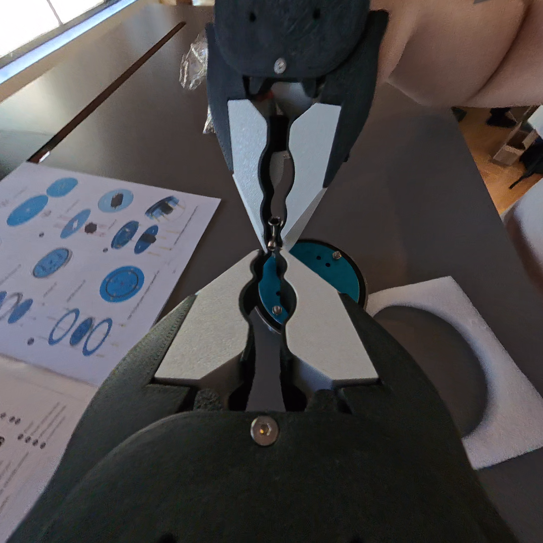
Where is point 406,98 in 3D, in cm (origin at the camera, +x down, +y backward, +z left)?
(-29.3, -38.6, -22.9)

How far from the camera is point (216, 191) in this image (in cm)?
27.8

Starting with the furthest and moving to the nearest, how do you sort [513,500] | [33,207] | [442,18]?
[33,207]
[442,18]
[513,500]

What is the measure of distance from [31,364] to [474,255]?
0.402 m

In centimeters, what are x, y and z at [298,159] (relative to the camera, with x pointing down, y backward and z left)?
(-6.6, -13.5, -1.6)

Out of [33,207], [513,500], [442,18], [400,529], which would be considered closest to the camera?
[400,529]

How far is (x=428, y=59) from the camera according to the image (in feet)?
0.714

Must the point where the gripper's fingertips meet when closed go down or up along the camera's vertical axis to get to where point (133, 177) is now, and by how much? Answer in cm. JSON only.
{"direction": "up", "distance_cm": 10.7}

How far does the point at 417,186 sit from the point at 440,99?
10.0cm

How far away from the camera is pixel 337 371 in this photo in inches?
2.59

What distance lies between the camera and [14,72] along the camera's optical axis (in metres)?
2.467

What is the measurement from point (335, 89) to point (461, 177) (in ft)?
0.882

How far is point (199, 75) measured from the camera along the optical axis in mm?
419

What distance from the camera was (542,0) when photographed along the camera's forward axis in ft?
0.697

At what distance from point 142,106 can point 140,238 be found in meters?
0.293

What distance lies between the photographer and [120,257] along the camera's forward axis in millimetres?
230

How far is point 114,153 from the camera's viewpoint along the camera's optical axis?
31.9 centimetres

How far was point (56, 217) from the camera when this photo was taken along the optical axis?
259mm

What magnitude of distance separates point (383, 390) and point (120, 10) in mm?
5915

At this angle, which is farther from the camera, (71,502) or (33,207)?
(33,207)

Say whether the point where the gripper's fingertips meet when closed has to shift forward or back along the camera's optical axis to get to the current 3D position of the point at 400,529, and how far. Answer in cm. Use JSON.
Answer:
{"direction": "back", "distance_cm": 11.5}

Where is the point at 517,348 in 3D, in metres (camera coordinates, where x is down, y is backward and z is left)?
(0.061, -0.181, -0.195)

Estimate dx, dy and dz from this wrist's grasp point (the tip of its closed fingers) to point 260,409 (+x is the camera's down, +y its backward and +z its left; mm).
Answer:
(113, -11, 7)

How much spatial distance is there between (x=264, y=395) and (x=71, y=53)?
481.7 centimetres

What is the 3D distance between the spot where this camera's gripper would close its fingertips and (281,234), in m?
0.018

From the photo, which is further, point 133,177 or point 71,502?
point 133,177

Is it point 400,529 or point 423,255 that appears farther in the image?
point 423,255
